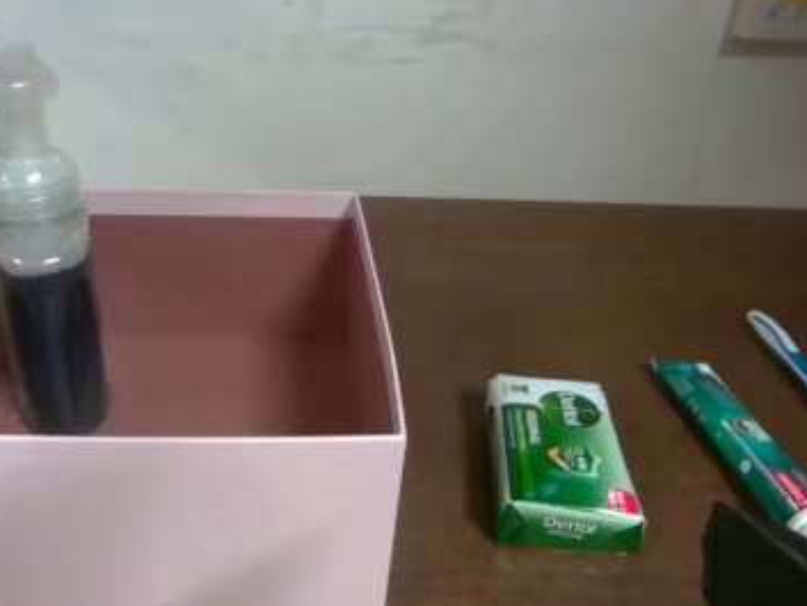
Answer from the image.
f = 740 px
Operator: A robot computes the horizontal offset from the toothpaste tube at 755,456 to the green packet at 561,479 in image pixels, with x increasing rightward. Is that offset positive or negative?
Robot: negative
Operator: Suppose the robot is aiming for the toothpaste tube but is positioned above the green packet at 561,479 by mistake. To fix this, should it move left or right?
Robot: right
